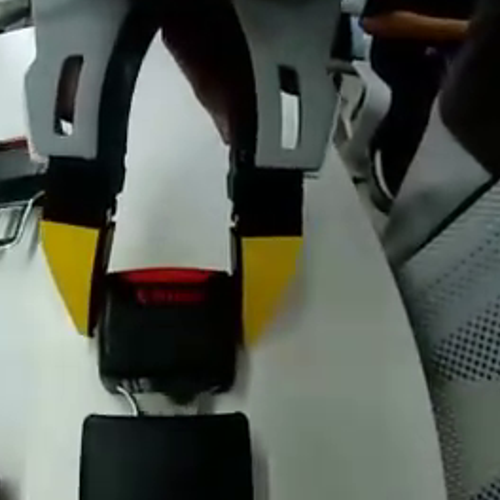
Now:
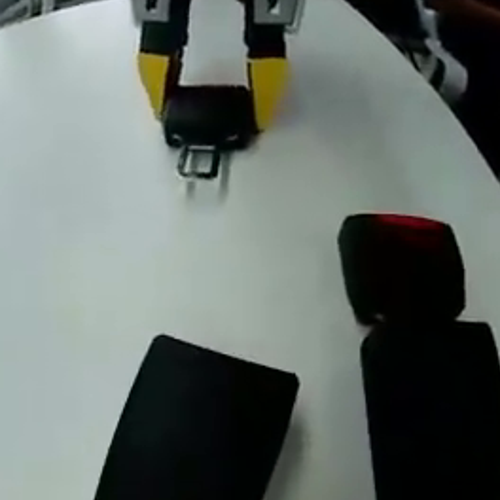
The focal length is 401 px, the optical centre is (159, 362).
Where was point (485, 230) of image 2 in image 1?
[330, 271]
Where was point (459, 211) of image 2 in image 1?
hidden
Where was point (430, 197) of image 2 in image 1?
hidden
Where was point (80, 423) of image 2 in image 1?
out of view
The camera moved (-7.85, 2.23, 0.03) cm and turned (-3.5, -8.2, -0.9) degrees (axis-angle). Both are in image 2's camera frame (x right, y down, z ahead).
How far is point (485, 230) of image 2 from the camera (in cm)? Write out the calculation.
Match in image 1: (330, 271)
Lens distortion: too large to triangulate
Estimated depth ≈ 16.5 cm
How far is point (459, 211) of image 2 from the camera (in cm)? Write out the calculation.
Match in image 1: hidden, so can't triangulate
Estimated depth ≈ 17.3 cm
